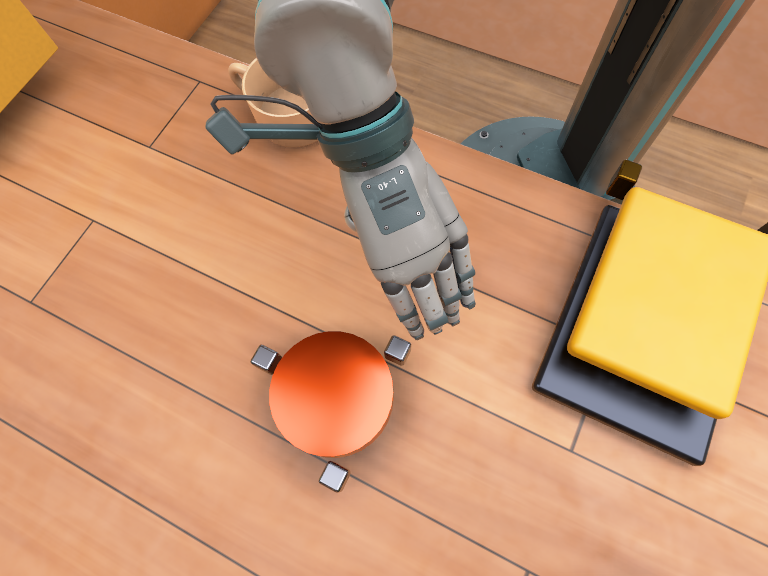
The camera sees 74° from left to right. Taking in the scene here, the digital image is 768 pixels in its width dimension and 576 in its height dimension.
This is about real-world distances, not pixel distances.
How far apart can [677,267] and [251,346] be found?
41.5 cm

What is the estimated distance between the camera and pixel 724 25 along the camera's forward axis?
801mm

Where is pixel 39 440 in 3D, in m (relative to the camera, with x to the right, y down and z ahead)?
(-0.337, 0.149, 0.500)

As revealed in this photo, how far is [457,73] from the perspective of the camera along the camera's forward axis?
162.3cm

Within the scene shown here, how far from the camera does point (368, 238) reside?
362 mm

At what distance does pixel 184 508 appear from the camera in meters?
0.472

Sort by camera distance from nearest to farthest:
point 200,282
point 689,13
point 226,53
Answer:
point 200,282 → point 689,13 → point 226,53

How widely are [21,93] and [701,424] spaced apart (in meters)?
0.863

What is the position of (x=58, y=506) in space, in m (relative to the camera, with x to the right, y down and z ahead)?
(-0.304, 0.204, 0.478)

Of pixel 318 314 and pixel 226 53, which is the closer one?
pixel 318 314

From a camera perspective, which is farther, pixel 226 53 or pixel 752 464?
pixel 226 53

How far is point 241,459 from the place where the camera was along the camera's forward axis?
0.485 metres

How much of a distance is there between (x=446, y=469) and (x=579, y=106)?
0.988 m

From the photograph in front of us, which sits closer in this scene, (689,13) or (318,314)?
(318,314)

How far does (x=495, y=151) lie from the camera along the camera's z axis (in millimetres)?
1348

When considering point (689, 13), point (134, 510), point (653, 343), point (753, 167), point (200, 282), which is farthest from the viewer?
point (753, 167)

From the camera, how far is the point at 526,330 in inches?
20.35

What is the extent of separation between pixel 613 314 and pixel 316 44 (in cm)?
33.6

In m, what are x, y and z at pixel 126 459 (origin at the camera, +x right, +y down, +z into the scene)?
(-0.247, 0.164, 0.490)

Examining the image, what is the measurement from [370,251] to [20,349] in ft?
1.367

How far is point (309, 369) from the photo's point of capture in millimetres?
448

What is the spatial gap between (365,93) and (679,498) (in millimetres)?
436

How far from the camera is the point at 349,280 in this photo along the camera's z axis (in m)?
0.545
